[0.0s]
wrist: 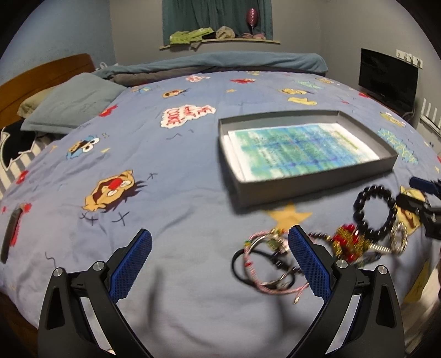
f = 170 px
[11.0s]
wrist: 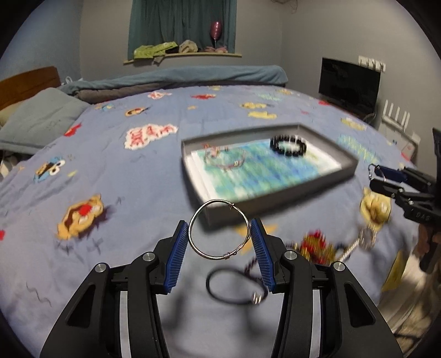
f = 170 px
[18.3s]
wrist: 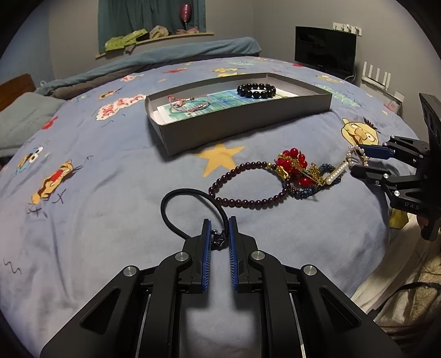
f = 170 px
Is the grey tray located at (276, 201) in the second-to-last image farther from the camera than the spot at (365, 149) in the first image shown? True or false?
False.
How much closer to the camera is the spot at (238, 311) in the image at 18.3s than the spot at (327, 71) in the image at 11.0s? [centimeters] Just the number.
114.0
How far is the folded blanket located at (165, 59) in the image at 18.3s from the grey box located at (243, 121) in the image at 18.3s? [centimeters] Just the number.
115.2
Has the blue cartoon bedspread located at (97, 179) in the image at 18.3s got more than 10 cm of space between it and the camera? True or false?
True.
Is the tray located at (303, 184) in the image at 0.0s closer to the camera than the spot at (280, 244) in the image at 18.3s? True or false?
False.
